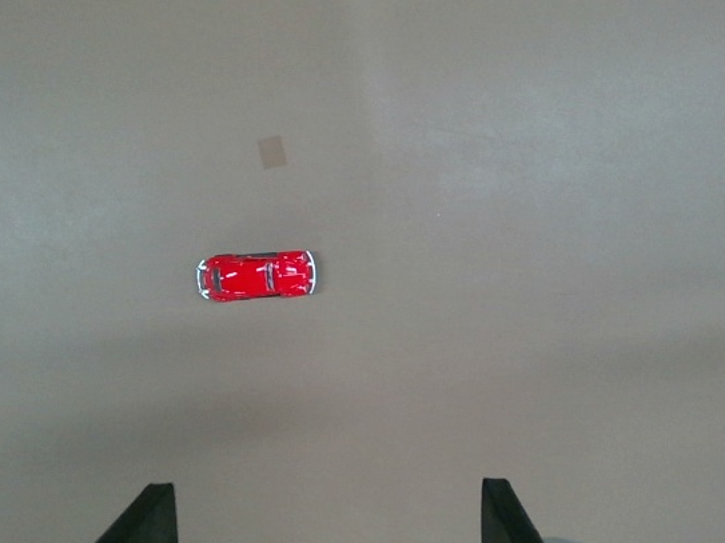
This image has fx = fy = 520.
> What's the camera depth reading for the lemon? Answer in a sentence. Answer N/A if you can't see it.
N/A
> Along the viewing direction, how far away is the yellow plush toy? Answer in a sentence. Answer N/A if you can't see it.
N/A
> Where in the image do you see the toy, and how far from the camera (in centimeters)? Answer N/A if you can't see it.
x=255, y=275, 50.2 centimeters
